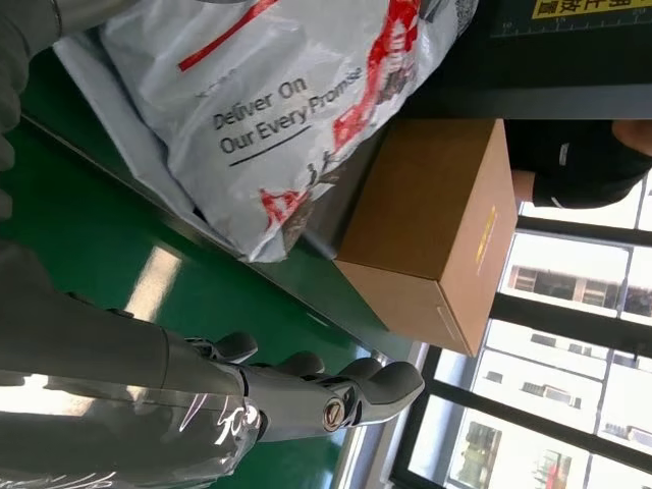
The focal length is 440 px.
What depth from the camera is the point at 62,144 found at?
0.754ft

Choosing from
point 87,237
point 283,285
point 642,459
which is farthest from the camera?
point 642,459

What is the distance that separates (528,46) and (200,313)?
13.23 inches

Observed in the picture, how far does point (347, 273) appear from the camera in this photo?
1.516 ft

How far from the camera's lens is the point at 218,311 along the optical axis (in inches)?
14.49

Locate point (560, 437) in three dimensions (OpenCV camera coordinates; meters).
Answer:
(1.209, 0.997, 2.288)

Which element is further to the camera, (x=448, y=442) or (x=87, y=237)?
(x=448, y=442)

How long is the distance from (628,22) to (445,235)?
0.664 feet

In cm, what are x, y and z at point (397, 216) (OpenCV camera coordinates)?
(6.9, -2.7, 42.7)

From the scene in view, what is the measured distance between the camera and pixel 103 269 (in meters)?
0.278

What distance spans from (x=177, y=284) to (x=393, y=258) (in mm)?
197

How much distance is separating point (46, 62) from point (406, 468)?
2.465 meters

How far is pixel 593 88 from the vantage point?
31.8 cm

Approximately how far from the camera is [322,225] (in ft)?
1.245

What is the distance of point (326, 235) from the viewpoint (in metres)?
0.389

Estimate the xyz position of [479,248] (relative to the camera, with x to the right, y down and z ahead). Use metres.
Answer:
(0.162, 0.004, 0.472)

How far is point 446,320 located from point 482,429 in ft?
7.616

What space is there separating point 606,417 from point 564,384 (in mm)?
230

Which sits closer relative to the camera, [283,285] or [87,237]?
[87,237]

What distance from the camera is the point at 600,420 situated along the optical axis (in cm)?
228.4

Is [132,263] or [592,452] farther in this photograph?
[592,452]

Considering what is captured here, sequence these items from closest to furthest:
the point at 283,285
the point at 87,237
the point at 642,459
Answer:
the point at 87,237 < the point at 283,285 < the point at 642,459

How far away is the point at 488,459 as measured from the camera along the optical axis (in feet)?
7.859
